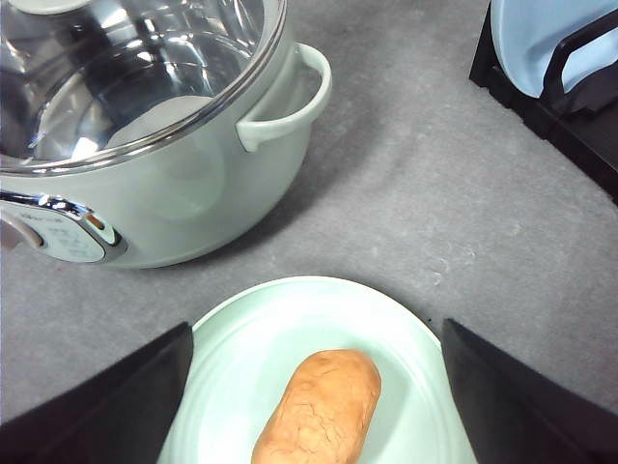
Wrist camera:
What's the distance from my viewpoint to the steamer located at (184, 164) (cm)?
24.2 cm

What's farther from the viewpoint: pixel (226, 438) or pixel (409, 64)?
pixel (409, 64)

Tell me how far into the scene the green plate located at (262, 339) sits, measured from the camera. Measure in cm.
30.0 cm

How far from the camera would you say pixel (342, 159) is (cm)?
37.7 cm

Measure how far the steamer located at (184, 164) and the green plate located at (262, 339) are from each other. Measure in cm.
13.0 cm

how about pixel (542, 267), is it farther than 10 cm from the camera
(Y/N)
Y

